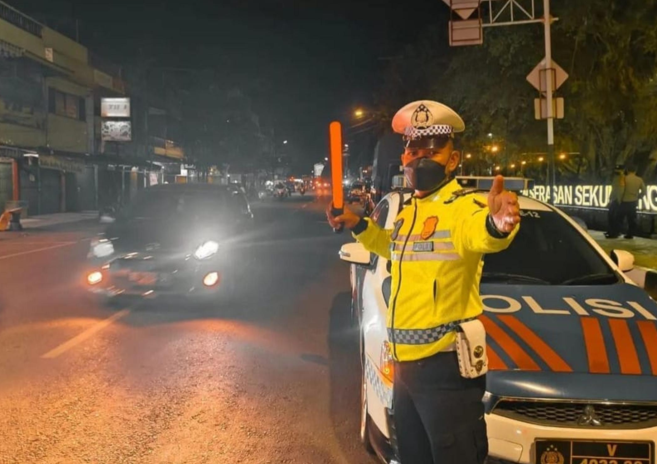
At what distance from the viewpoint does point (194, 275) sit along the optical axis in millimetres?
9175

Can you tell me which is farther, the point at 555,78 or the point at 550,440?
the point at 555,78

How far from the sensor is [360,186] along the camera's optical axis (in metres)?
50.9

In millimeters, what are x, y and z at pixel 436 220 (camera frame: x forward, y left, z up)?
(2666, -398, 41)

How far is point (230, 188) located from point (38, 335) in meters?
4.76

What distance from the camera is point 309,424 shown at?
5034 mm

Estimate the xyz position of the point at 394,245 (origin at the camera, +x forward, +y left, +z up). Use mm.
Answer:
(2858, -262, -55)

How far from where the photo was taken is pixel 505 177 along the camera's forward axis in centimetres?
499

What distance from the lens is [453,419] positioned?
2.59 m

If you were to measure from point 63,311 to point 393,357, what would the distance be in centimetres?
735

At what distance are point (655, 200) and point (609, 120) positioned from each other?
495 cm

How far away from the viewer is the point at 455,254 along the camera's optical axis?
2617 millimetres

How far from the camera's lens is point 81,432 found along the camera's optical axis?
191 inches

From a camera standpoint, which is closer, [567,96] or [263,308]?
[263,308]

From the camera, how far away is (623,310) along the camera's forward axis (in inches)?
160

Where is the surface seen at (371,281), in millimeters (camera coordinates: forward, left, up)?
(4983, -296, -347)

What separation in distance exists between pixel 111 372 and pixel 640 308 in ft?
14.3

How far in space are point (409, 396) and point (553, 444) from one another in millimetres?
932

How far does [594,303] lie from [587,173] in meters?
25.9

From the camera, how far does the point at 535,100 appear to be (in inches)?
543

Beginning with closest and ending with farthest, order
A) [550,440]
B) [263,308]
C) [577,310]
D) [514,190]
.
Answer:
[550,440], [577,310], [514,190], [263,308]

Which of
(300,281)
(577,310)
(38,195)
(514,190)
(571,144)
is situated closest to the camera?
(577,310)

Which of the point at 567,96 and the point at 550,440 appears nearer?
the point at 550,440
